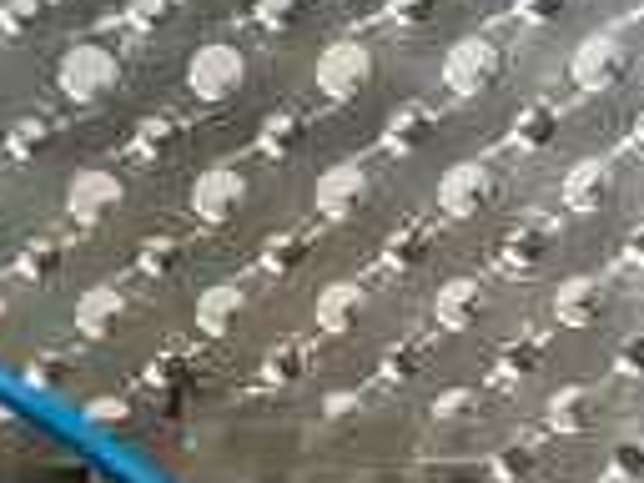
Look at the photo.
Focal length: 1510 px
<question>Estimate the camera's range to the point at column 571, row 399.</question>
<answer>Looks like 26.4 cm.</answer>
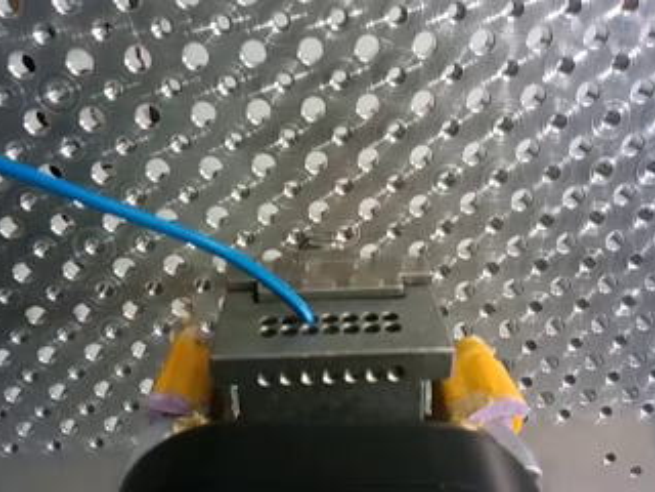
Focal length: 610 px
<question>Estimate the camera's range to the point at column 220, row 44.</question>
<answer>Looks like 21.6 cm.</answer>
